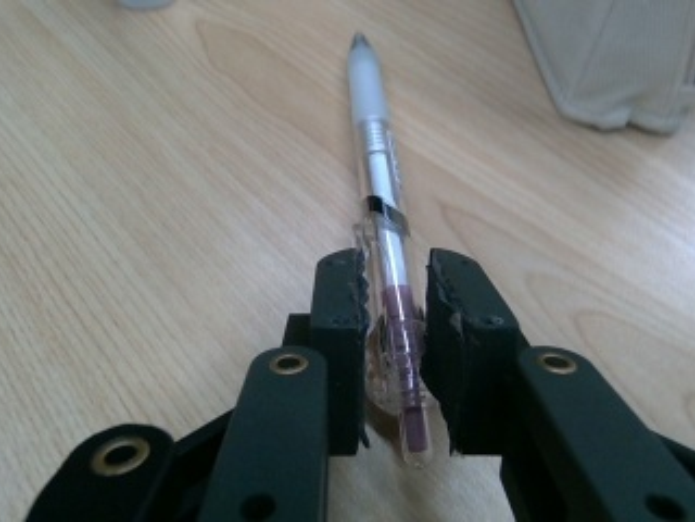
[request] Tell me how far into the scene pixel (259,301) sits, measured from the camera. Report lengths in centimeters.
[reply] 11.9 centimeters.
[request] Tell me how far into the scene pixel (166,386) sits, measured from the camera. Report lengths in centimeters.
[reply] 10.7 centimeters.
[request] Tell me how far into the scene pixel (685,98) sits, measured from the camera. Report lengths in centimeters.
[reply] 14.4 centimeters.
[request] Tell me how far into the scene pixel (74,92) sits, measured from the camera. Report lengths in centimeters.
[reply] 16.2 centimeters.
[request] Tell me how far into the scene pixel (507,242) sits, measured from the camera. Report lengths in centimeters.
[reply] 13.1 centimeters.
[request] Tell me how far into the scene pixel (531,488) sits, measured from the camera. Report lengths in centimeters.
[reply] 6.4 centimeters.
